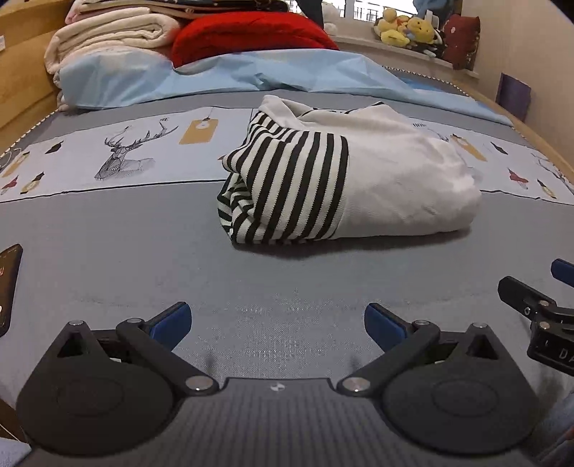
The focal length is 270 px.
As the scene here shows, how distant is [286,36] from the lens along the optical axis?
654mm

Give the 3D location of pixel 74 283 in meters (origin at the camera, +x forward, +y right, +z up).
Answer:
(0.232, -0.232, -0.049)

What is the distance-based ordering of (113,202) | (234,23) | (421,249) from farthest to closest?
(234,23)
(113,202)
(421,249)

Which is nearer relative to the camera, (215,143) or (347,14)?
(215,143)

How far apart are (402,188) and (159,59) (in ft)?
2.891

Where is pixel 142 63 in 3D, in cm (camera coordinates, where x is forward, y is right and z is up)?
(64.8, -45.1, 57.4)

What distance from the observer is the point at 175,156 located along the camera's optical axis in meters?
0.414

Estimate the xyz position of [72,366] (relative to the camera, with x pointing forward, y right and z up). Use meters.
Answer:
(0.053, -0.060, -0.036)

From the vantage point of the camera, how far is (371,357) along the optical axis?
0.632 feet

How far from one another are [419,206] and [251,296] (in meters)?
0.192

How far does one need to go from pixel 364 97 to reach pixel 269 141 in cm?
58.9

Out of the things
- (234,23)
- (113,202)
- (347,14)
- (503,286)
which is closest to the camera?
(503,286)

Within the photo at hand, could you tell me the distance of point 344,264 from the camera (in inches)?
10.24

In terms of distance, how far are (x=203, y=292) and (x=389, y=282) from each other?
0.178 m

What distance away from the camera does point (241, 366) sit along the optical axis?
0.189 m

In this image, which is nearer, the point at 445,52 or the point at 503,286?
the point at 503,286

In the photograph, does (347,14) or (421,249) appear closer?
(421,249)

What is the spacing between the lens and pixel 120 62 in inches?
24.06

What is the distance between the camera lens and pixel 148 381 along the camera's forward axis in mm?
56

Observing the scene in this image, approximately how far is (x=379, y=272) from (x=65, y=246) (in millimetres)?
384

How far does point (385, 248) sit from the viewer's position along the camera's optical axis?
27.5cm

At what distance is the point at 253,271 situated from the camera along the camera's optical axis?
25.4 centimetres

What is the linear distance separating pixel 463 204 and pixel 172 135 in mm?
511
